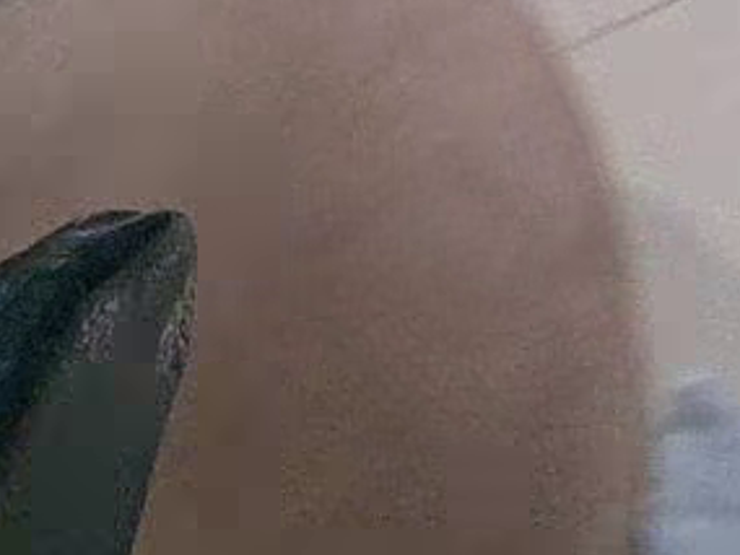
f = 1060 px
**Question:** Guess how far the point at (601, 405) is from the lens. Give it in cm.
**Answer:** 43.8 cm.

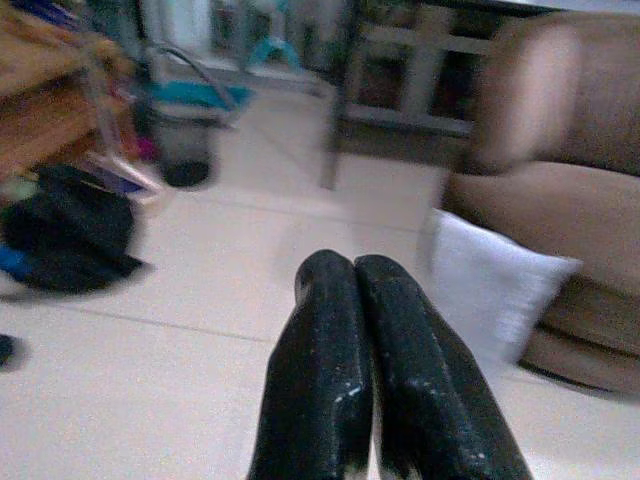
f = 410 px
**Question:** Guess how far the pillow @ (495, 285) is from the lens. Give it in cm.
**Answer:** 76.6 cm.

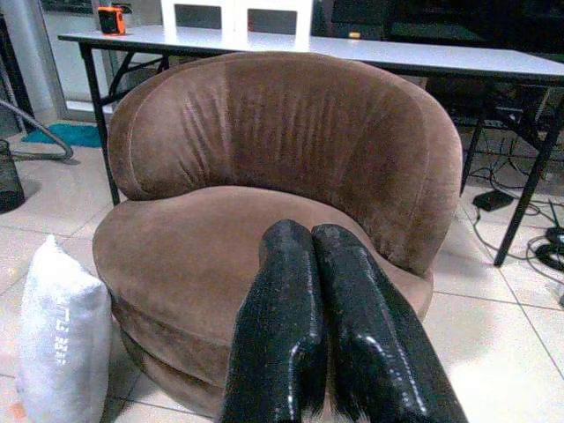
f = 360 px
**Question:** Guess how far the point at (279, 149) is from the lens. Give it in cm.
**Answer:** 94.5 cm.

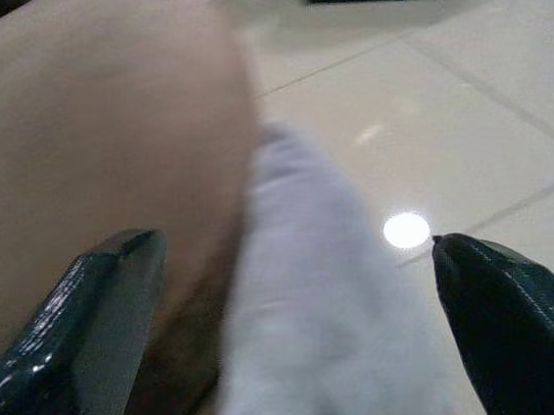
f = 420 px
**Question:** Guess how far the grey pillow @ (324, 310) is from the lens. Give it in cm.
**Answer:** 23.6 cm.

